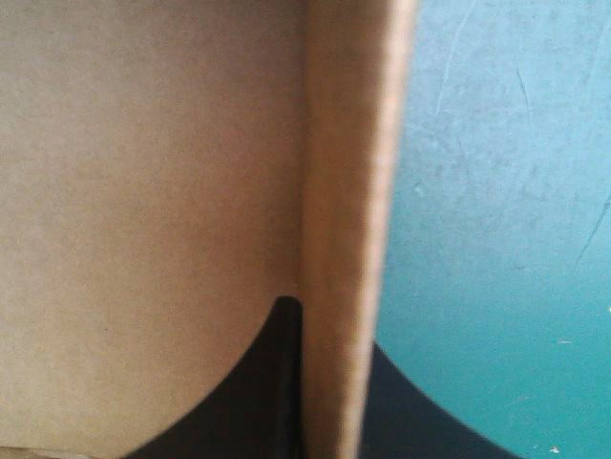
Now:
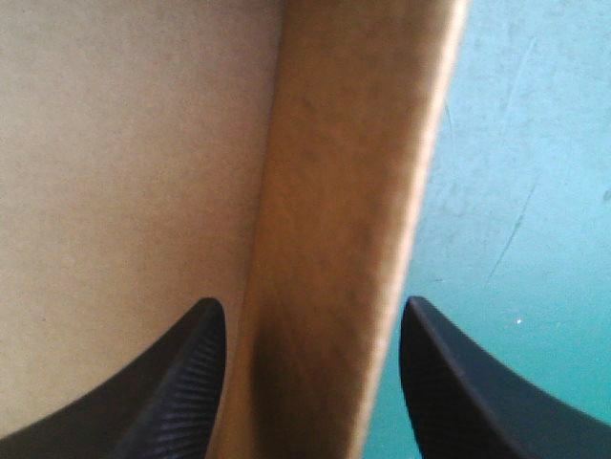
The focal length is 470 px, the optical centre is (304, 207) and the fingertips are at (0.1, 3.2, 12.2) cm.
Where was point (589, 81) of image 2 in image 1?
out of view
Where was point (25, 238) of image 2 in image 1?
[81, 252]
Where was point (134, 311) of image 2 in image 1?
[189, 317]
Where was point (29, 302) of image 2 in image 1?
[91, 313]
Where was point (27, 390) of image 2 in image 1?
[98, 395]
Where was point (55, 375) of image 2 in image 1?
[122, 380]
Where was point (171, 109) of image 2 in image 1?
[203, 114]
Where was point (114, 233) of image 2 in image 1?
[162, 242]
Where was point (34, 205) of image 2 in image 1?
[86, 220]
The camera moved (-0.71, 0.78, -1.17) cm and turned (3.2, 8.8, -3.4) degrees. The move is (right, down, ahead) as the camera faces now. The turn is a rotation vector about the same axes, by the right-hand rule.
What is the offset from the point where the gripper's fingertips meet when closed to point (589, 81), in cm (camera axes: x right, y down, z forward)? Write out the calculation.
Match in image 1: out of view, so can't triangulate
Estimated depth ≈ 17.1 cm
Right of the camera ≈ 10.2 cm
Down from the camera ≈ -4.5 cm
Offset = (right, down, depth) − fingertips = (10.2, -4.5, 17.1) − (0.1, 3.2, 12.2) = (10.1, -7.7, 4.9) cm
Would the fingertips close on that exact spot? no
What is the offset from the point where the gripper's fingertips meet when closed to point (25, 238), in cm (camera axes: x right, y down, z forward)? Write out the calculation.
Match in image 1: (81, 252)
Lens distortion: small
With the camera's turn undone = (81, 252) rotated by (-3.2, -8.8, 3.4) degrees = (-21, 267)
Shift in x = -21 − 25 = -46 px
Pixels from centre = -21 − 304 = -325 px
Depth = (focal length × move right − pixels from centre × move ahead) / shift = (470 × (-0.71) − (-325) × (-1.17)) / (-46) = (-333.7 − 380.25) / (-46) = -713.95 / (-46) = 15.5 cm
Right of the camera = (x − centre x) × depth / focal length = (25 − 304) × 15.5 / 470 = -9.2 cm
Down from the camera = (y − centre y) × depth / focal length = (238 − 207) × 15.5 / 470 = 1.0 cm
Offset = (right, down, depth) − fingertips = (-9.2, 1.0, 15.5) − (0.1, 3.2, 12.2) = (-9.3, -2.2, 3.3) cm
Would the fingertips close on that exact spot? no
